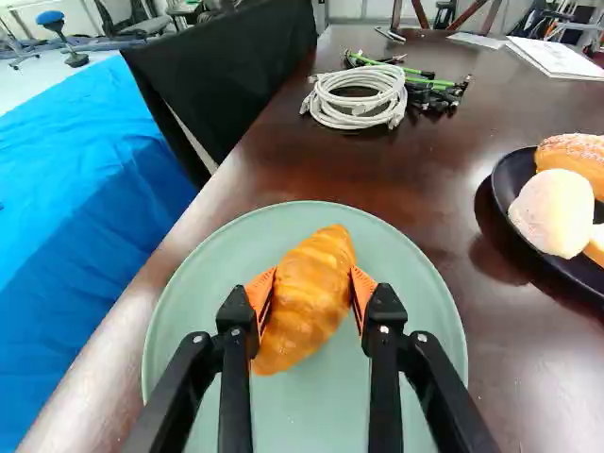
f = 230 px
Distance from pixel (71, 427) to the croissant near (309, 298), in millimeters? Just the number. 204
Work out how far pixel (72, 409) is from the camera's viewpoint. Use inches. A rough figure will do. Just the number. 6
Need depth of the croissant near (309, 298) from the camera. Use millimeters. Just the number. 153
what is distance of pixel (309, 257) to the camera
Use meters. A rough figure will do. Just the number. 0.17
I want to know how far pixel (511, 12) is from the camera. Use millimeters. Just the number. 1202
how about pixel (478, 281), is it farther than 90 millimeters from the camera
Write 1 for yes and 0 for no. 1
